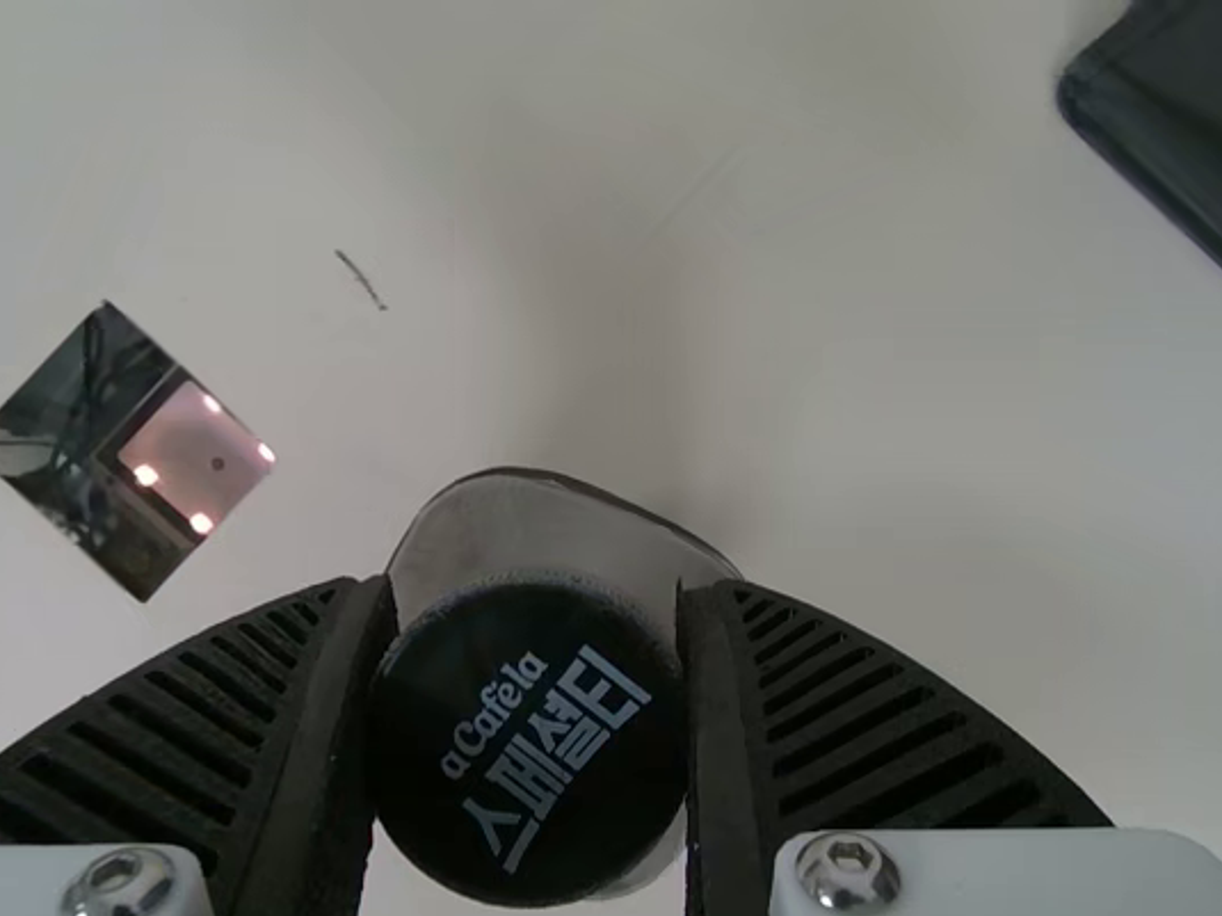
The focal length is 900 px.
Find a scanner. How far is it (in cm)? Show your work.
Position in the image: (124, 446)
Edges: (36, 370), (208, 533)
Apparent size = √((208 - 36)² + (533 - 370)²) = 237 px
Actual size ≈ 7.0 cm
Depth = focal length × actual size / apparent size = 900 × 7.0 / 237 = 26.6 cm
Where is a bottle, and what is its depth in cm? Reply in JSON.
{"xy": [531, 743], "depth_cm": 10.1}
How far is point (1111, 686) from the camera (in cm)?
27.6
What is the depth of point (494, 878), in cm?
10.3
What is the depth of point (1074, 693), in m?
0.276
